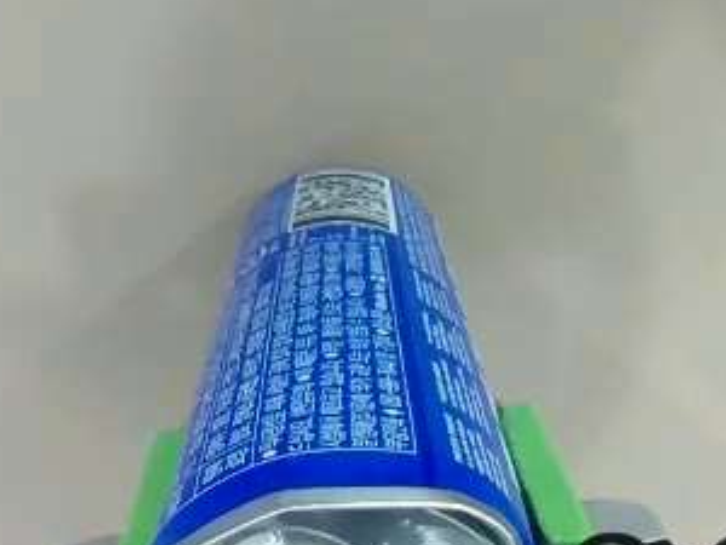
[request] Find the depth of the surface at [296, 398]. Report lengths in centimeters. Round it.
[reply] 11
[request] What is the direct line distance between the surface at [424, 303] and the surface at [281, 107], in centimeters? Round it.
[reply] 9
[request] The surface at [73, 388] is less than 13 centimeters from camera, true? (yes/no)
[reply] no
